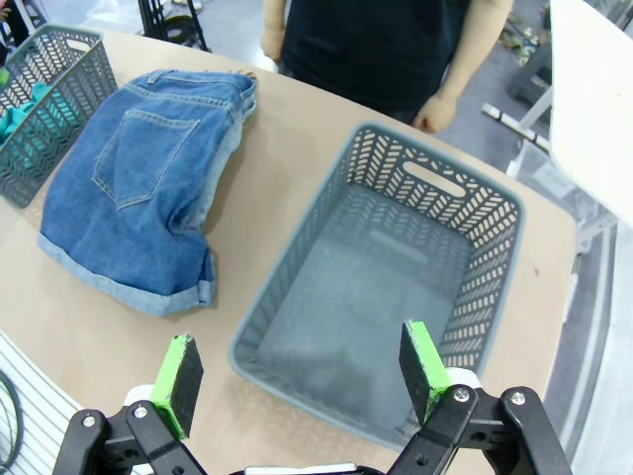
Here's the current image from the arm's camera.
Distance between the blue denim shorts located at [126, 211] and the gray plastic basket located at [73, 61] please I get 45.7 cm.
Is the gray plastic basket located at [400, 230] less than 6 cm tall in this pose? No
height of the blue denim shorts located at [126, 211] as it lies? It's 11.6 cm tall.
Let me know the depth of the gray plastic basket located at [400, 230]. Around 47.8 cm.
